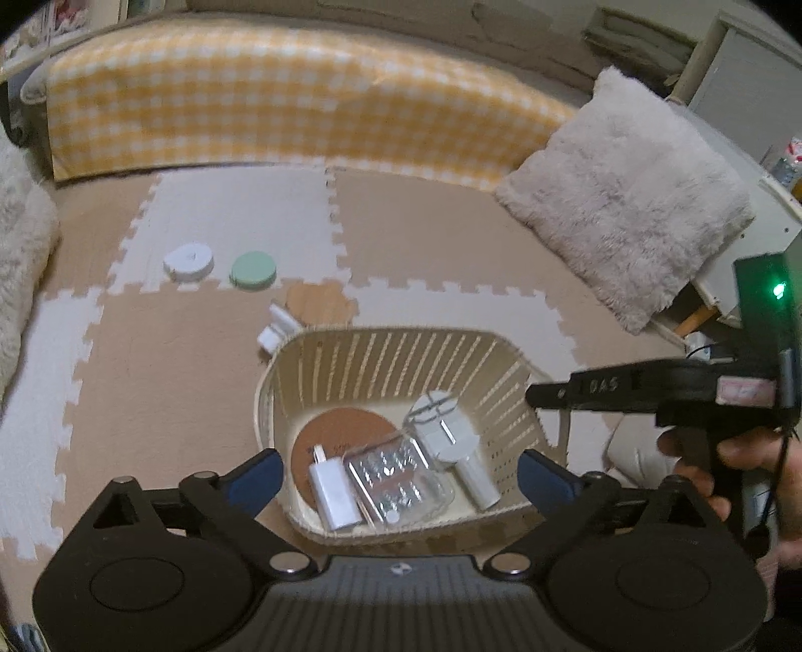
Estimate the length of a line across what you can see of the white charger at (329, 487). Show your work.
Physical span: about 2.5 cm
Opposite edges: (313, 493), (349, 481)
Span in the image = sqrt((349 - 313)^2 + (493 - 481)^2) = 38 px
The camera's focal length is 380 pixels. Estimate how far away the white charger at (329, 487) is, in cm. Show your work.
Depth = focal length * physical span / span in the image = 380 * 2.5 / 38 = 25.0 cm
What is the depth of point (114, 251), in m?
0.351
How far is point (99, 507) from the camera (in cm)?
6.7
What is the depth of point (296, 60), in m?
0.377
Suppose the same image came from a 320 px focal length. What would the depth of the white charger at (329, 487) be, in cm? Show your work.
Depth = focal length * physical span / span in the image = 320 * 2.5 / 38 = 21.1 cm
